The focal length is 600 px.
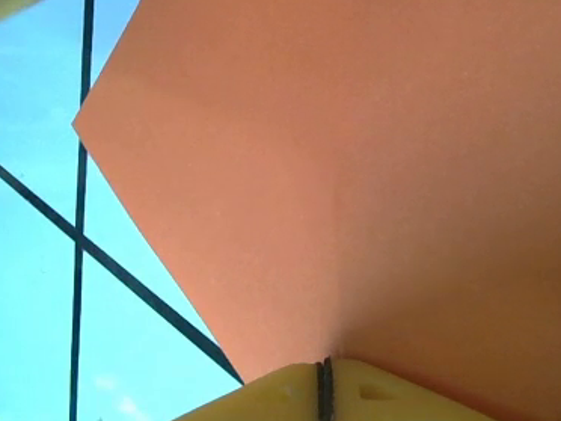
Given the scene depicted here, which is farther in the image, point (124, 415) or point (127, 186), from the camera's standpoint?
point (124, 415)

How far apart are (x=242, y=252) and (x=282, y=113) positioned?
2.7 centimetres

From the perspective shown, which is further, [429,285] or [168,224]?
[168,224]

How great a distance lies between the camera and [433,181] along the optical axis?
0.252ft

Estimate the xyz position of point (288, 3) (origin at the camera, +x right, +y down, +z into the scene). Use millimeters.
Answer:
(1, -31, 88)

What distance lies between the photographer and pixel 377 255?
8.6cm

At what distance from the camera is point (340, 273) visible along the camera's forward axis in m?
0.092

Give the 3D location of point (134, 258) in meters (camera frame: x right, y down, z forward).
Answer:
(-0.032, 0.010, 0.134)

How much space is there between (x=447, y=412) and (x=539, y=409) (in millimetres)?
12

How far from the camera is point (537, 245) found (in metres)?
0.069

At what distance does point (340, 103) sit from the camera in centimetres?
8.5

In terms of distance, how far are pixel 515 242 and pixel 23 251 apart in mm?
148

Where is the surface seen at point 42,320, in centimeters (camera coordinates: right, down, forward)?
(-6.8, 3.1, 17.6)

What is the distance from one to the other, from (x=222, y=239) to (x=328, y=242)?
0.024m

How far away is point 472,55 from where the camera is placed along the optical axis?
0.228 ft

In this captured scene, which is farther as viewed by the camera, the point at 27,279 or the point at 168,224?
the point at 27,279

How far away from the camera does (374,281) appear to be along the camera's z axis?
0.286 feet

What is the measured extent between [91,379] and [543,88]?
0.450ft

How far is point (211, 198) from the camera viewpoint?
110 millimetres

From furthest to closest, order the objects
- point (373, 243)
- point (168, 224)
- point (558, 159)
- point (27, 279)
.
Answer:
point (27, 279)
point (168, 224)
point (373, 243)
point (558, 159)

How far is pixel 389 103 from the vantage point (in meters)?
0.079

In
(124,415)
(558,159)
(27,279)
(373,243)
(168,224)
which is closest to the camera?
(558,159)

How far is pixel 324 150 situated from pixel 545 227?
0.034 meters
